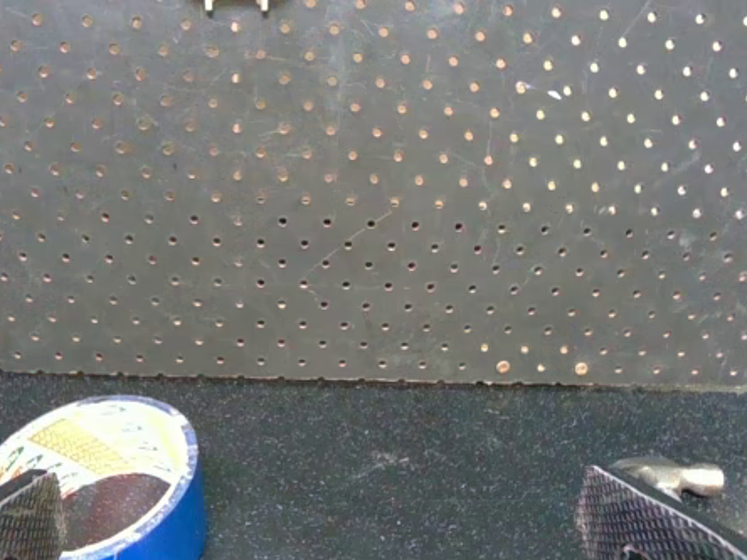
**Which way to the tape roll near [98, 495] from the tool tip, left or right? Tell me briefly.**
Looks like left.

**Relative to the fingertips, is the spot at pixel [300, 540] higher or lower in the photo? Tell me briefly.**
In the photo, the spot at pixel [300, 540] appears lower than the fingertips.

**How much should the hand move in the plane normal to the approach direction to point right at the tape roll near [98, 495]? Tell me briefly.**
The gripper should go 0.114m left and 0.139m down.

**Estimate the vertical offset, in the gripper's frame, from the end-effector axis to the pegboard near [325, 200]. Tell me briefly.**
Move the gripper 0.021m down.

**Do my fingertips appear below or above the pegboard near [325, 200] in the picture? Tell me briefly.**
In the picture, the fingertips are below the pegboard near [325, 200].

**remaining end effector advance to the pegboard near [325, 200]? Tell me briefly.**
0.232m forward.

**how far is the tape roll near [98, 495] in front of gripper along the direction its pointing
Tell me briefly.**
0.123m forward.

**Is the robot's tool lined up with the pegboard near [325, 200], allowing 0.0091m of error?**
No.

